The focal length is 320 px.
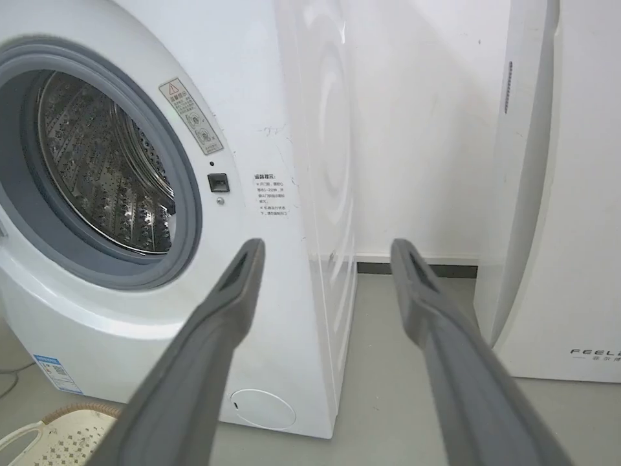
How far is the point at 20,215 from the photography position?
0.481 metres

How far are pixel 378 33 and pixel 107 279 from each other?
27.66 inches

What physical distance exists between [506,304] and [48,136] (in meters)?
0.841

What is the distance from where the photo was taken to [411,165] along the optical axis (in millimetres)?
792

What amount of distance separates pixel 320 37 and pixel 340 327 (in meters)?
0.482

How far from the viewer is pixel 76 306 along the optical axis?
1.799 feet

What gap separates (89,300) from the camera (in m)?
0.541

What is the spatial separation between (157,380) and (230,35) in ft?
0.961

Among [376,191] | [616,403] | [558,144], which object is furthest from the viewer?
[376,191]

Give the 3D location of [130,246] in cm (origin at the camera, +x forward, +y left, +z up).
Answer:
(58.6, 32.5, -2.5)

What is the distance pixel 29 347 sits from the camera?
0.635m

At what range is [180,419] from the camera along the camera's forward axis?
0.202 ft

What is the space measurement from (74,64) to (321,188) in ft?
1.018

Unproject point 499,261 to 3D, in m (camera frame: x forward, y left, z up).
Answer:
(0.571, -0.348, -0.053)

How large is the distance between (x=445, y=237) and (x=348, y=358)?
1.369ft

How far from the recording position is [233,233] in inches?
15.73

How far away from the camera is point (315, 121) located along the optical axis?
0.387 m

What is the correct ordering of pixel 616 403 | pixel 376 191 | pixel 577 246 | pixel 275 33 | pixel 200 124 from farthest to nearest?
pixel 376 191 > pixel 616 403 > pixel 577 246 > pixel 200 124 > pixel 275 33

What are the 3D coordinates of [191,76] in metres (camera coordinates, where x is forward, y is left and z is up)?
(0.301, 0.112, 0.147)

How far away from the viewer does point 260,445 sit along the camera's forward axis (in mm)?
577

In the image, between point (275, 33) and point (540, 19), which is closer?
point (275, 33)

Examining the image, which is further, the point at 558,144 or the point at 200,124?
the point at 558,144
